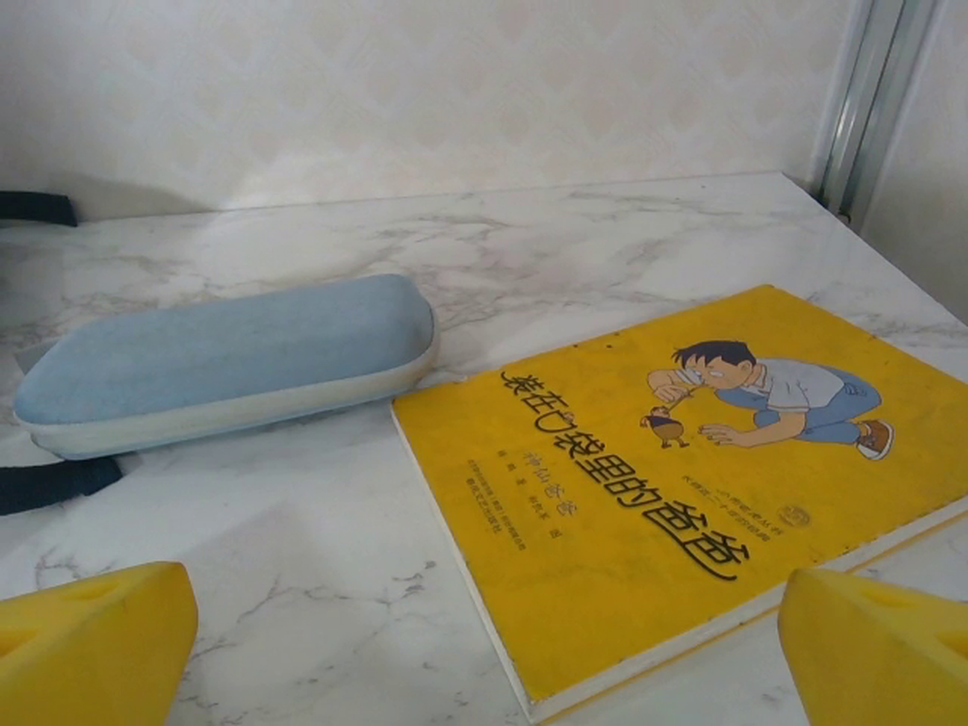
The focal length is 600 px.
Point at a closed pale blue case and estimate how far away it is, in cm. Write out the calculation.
Position in the image: (227, 363)
Edge pixels: (14, 403), (434, 330)
Size in pixels = sqrt((434 - 14)^2 + (403 - 330)^2) = 426 px
True size ≈ 17.1 cm
Distance = focal length * true size / size in pixels = 600 * 17.1 / 426 = 24.1 cm
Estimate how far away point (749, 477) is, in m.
0.211
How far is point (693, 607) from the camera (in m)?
0.171
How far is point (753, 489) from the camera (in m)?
0.206
